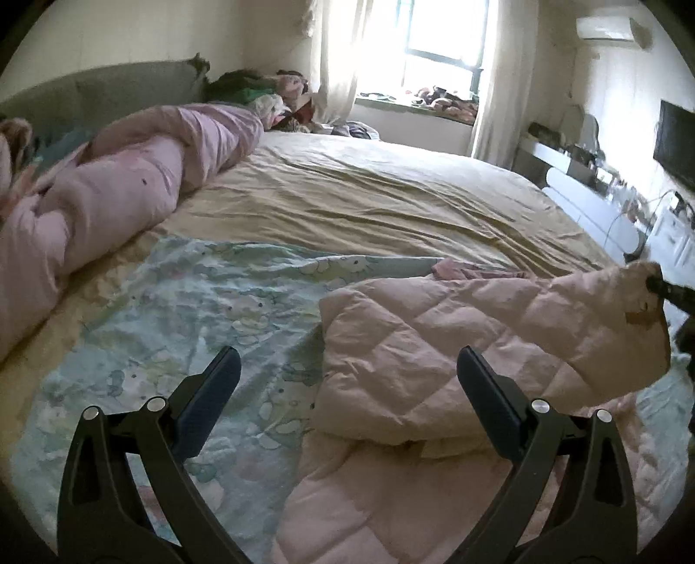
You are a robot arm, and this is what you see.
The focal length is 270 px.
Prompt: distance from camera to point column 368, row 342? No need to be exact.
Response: ~26 cm

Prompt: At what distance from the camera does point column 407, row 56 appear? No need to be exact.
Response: ~225 cm

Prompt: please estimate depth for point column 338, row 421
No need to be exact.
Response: ~21 cm

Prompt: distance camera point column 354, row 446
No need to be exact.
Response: ~21 cm

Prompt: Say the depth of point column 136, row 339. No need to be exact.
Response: ~30 cm

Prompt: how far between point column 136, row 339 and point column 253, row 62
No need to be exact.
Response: ~281 cm

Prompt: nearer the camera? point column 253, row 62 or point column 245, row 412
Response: point column 245, row 412

